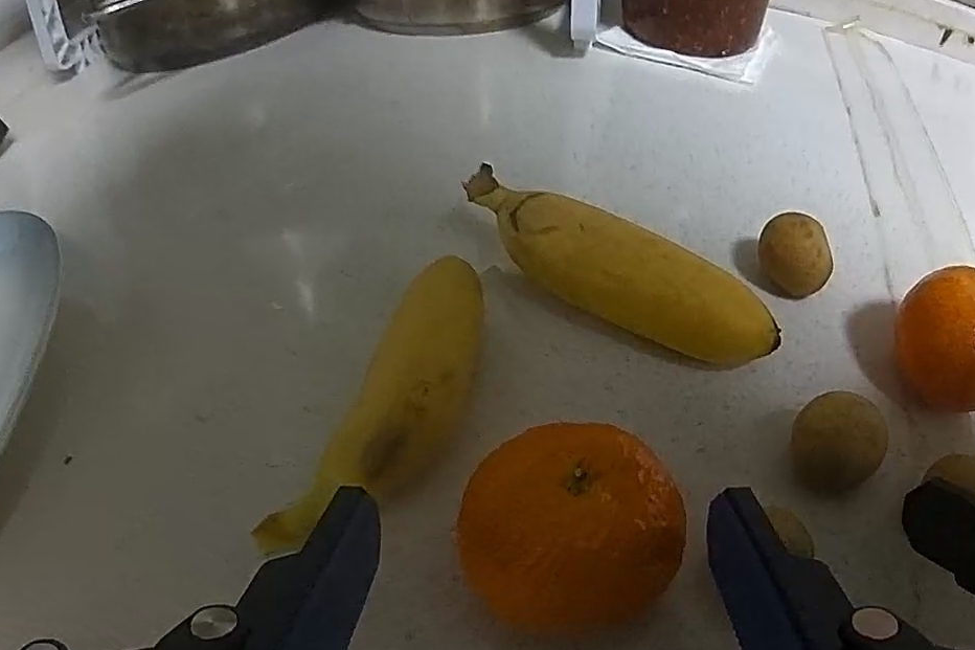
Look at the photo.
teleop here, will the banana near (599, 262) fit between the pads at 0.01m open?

no

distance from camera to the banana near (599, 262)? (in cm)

18.5cm

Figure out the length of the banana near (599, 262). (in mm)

94mm

